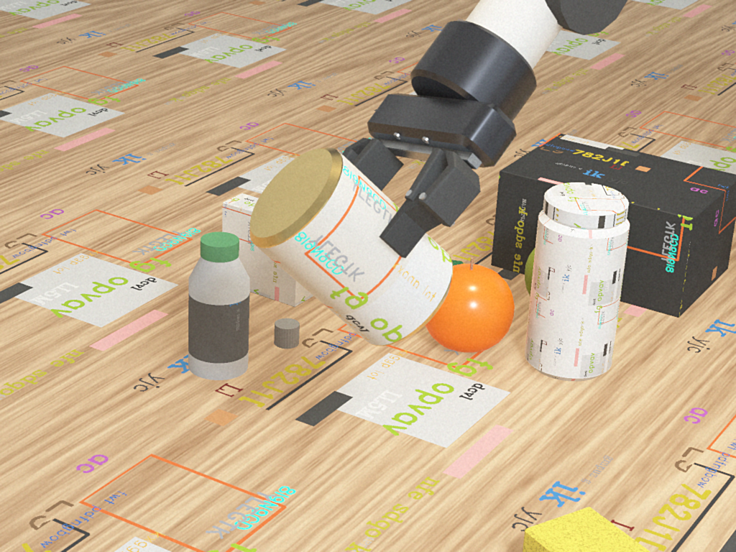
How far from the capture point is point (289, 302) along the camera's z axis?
1.389m

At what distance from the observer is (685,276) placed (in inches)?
54.75

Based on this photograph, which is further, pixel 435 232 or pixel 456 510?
pixel 435 232

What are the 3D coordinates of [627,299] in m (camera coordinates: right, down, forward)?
(0.231, 0.021, 1.427)

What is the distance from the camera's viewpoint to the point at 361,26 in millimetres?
2198

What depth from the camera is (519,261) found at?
1472mm

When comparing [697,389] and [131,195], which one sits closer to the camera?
[697,389]

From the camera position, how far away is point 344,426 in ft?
3.956

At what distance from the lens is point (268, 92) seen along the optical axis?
1.920m

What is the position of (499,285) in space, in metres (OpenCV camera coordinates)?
(0.106, 0.008, 1.301)

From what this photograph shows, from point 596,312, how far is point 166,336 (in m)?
0.353

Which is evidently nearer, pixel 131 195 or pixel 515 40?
pixel 515 40

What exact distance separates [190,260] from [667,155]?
1.979 ft

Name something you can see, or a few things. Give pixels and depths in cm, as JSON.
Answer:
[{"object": "can", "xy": [346, 249], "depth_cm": 92.7}, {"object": "bottle", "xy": [218, 310], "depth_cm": 123.6}]

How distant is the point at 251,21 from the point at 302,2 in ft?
0.429

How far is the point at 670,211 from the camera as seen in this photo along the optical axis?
4.525 ft

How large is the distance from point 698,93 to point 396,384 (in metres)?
0.887

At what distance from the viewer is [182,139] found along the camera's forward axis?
1755mm
